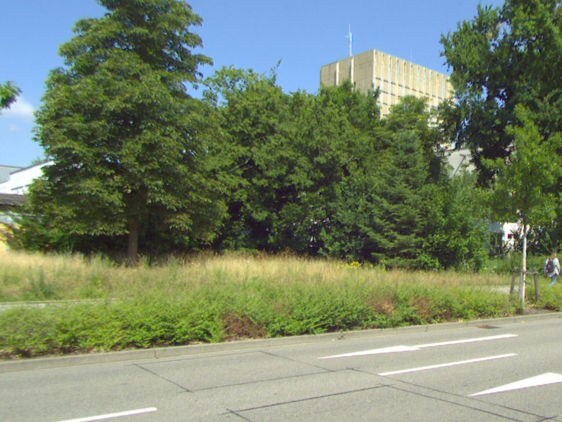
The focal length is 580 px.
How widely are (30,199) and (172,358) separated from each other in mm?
13795

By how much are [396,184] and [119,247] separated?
13320 millimetres

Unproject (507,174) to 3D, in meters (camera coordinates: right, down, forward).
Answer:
(6.09, -0.98, 15.08)

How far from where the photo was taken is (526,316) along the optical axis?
546 inches

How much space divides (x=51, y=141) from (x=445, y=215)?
1668 centimetres

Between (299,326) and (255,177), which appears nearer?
(299,326)

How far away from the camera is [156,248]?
27.8m

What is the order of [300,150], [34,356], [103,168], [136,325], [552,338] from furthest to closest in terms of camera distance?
[300,150] → [103,168] → [552,338] → [136,325] → [34,356]

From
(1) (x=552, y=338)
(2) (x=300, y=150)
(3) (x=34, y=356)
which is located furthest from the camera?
(2) (x=300, y=150)

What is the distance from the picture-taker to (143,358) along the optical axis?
8.86m

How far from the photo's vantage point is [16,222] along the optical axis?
27796mm

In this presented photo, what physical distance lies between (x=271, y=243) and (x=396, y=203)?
6771 millimetres

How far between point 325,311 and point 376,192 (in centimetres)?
2106

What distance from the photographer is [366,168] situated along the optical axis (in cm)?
3145

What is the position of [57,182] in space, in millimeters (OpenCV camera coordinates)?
(-7998, -920, 22430)

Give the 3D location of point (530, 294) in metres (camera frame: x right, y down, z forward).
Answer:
(7.29, 2.33, 16.12)

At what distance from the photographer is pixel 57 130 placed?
19.6 m

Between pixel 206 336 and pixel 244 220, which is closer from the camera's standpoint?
pixel 206 336

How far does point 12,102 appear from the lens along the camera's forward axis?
889 cm

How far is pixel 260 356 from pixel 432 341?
11.0ft

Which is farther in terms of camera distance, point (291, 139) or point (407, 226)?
point (291, 139)

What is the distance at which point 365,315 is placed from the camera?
482 inches

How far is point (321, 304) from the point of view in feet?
36.8
